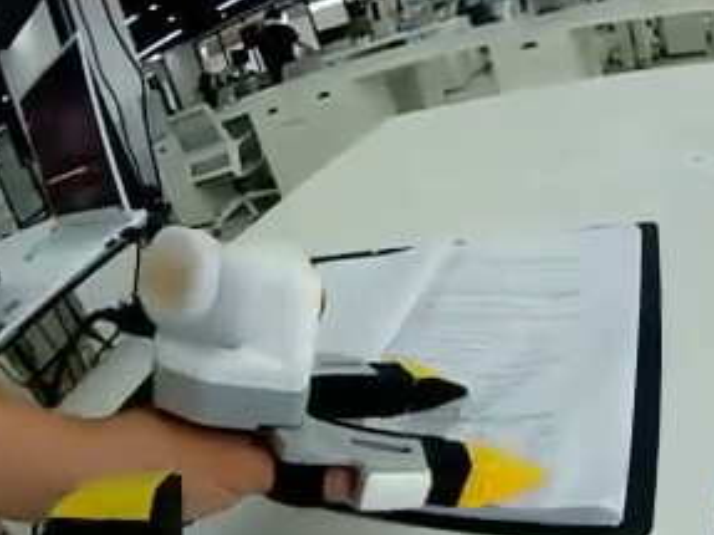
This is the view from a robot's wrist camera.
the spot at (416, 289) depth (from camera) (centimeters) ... 46.4
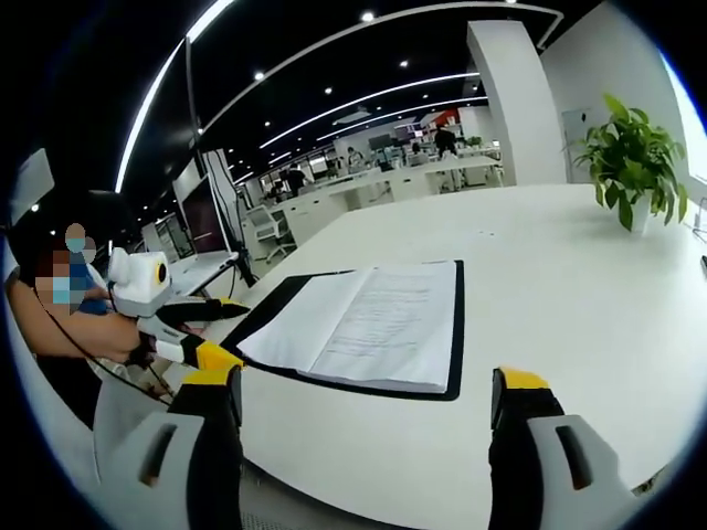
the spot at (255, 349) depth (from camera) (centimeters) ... 39.1
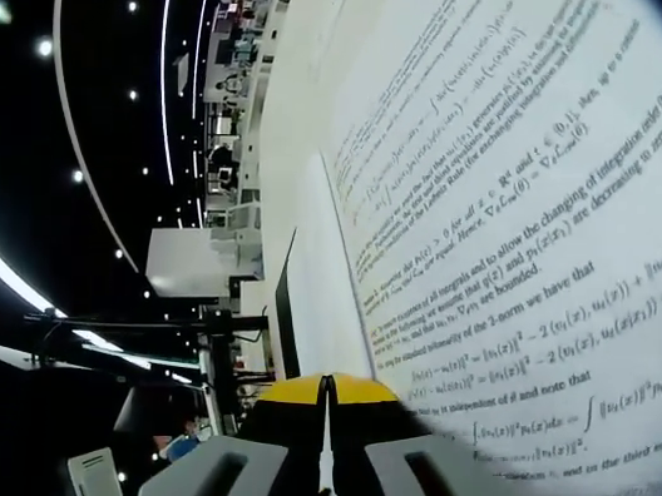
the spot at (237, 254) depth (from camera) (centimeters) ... 384.3
